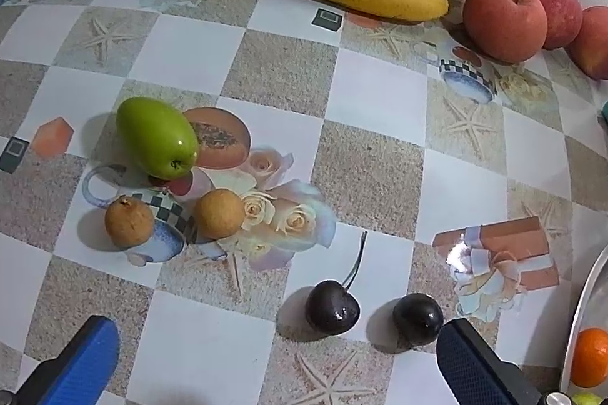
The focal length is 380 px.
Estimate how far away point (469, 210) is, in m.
0.218
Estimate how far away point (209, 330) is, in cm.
18.7
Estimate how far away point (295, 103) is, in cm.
23.3
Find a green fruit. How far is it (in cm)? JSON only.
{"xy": [162, 142], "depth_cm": 18.7}
